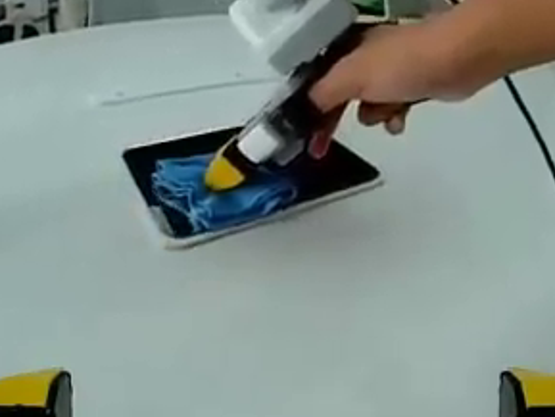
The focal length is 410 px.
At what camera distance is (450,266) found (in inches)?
12.76

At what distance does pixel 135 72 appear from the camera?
66.7 cm

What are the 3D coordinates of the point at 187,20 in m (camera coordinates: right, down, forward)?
(-0.268, -0.557, 1.101)

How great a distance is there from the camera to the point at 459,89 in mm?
233

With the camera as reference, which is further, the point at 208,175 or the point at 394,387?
the point at 208,175

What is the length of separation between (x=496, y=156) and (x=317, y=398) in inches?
17.45

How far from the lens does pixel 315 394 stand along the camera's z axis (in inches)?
8.84

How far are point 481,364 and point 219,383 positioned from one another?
175mm

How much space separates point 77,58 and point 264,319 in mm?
738

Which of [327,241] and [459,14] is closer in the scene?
[459,14]

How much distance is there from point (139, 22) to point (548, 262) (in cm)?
118.3

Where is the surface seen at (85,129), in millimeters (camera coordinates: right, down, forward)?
(-246, -100, 476)

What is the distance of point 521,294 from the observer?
0.299 m

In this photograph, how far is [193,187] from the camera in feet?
1.192

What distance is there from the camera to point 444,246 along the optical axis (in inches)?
13.55

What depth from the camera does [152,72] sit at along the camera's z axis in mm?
668

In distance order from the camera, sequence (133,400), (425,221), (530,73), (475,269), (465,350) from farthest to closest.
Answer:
(530,73)
(425,221)
(475,269)
(465,350)
(133,400)

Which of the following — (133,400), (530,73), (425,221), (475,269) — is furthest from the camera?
(530,73)

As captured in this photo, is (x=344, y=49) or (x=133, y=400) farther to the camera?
(x=344, y=49)

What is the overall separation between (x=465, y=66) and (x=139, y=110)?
0.438m

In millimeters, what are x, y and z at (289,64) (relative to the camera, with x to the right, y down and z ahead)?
(8, -96, 262)

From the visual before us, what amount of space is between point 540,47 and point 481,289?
19.6 cm

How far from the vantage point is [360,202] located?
15.32 inches
